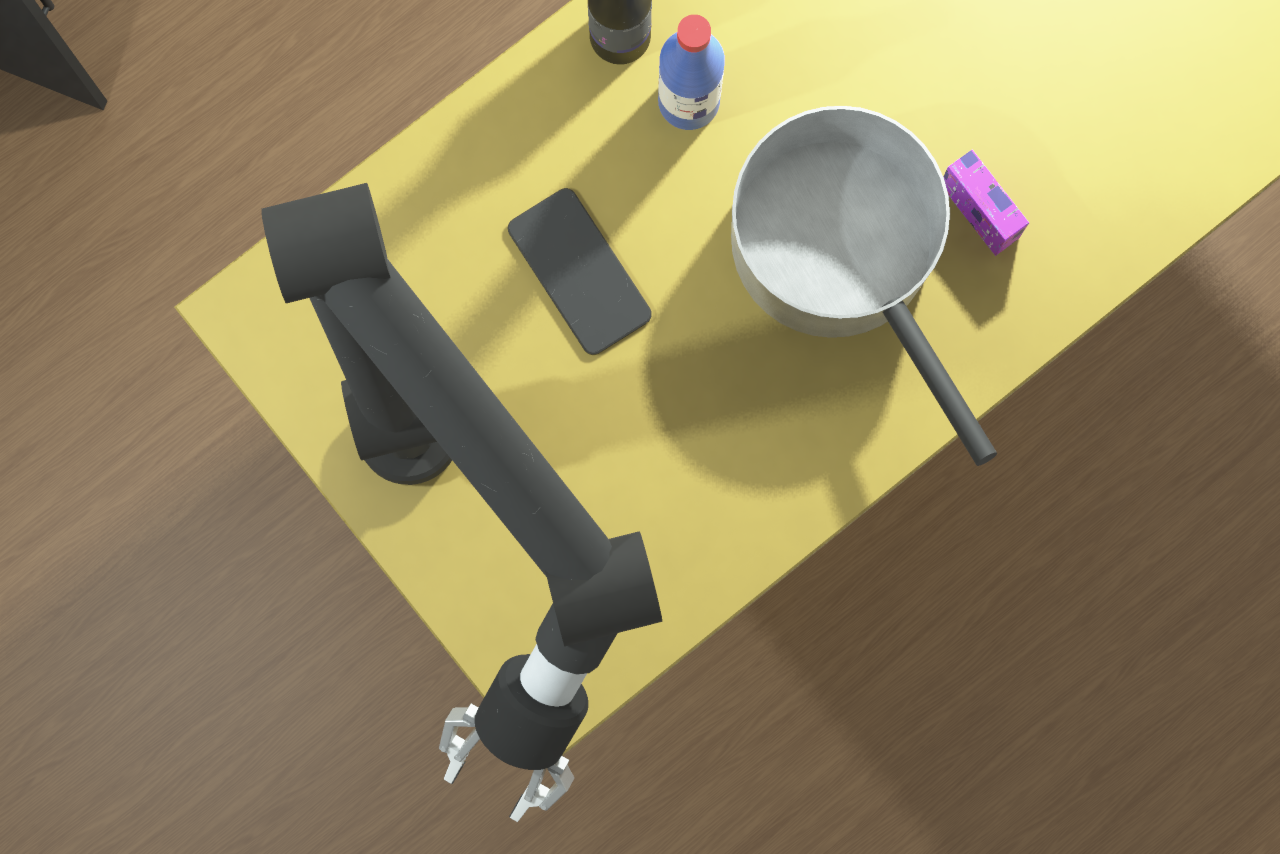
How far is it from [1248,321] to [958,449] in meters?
0.41

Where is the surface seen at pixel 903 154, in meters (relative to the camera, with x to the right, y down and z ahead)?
(0.249, -0.258, 2.575)

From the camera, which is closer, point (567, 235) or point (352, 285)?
point (352, 285)

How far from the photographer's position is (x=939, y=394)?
2463mm

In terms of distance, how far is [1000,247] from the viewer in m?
2.58

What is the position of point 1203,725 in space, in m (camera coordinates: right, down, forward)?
(0.715, 0.379, 3.452)

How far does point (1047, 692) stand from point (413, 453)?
1.23 metres

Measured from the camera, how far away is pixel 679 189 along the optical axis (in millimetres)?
2623

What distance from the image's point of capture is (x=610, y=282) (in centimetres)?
260.1

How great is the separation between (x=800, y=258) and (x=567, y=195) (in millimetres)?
232

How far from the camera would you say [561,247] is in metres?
2.61

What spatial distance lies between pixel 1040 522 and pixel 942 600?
0.531 feet

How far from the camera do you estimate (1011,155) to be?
2.63 metres

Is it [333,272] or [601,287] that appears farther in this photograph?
[601,287]

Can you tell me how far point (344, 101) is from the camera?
3569 millimetres

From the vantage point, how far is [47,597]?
347.3 centimetres

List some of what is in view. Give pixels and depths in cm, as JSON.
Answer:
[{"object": "bottle", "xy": [690, 75], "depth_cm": 247.2}, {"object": "box", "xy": [984, 202], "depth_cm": 255.0}]

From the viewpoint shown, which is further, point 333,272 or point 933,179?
point 933,179
